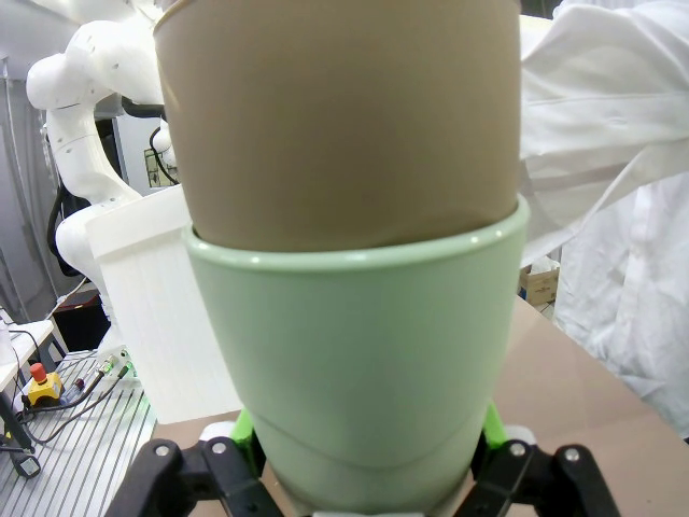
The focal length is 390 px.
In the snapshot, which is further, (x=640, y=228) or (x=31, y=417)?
(x=31, y=417)

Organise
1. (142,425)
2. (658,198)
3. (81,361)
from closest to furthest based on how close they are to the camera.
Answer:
(658,198), (142,425), (81,361)

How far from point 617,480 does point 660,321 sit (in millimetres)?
314

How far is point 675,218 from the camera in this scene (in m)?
0.412

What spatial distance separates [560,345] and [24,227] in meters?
4.800

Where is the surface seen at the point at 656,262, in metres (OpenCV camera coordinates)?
(0.480, -0.014, 0.458)

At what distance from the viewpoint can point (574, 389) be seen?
16.07 inches

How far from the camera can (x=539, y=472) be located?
0.083 meters

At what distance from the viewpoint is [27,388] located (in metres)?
0.682

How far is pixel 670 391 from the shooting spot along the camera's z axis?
1.228 ft

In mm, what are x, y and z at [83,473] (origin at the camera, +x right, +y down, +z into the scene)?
(-471, 364, 514)

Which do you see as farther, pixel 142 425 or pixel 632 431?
pixel 142 425

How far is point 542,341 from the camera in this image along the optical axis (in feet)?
1.682

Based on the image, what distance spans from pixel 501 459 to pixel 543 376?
426mm

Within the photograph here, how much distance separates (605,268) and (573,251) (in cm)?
7.7

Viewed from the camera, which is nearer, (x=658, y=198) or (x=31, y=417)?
(x=658, y=198)

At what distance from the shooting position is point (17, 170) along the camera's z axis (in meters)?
2.993

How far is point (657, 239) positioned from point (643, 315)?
122mm

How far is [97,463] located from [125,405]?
171mm

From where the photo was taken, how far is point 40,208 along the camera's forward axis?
3.497 m

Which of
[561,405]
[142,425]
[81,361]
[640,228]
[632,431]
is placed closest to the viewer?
[632,431]

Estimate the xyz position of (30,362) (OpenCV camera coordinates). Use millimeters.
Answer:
(-833, 241, 762)

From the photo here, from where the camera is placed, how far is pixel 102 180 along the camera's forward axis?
643 millimetres
